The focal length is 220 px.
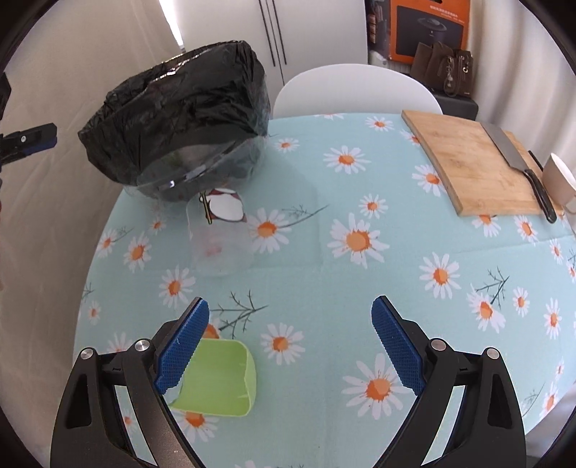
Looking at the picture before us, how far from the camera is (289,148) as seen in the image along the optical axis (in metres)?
0.337

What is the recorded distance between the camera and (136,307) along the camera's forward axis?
23.3cm

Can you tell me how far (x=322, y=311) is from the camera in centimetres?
20.4

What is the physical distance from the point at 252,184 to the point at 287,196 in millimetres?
59

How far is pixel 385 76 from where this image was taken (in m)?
0.363

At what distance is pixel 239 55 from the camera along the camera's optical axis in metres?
0.165

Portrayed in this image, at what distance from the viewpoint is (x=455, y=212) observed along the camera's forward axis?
0.231m

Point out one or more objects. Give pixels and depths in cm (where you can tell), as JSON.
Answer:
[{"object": "white mug", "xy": [558, 180]}, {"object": "clear plastic cup", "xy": [220, 241]}, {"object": "knife", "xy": [518, 162]}, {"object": "wooden cutting board", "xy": [479, 169]}, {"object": "black bag", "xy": [180, 119], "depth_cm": 14.8}, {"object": "white chair", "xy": [356, 90], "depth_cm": 39.3}]

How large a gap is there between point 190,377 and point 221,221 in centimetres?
14.8

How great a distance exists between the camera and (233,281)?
0.767 feet

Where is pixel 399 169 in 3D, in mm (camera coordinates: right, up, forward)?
(163, 101, 280)

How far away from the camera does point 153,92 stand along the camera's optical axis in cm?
12.5

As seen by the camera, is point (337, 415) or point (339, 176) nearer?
point (337, 415)

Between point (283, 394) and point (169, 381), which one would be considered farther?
point (283, 394)

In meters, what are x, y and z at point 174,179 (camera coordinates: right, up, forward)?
(-0.122, 0.065, 0.212)

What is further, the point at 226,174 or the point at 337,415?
the point at 226,174

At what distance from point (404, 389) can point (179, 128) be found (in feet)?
1.005
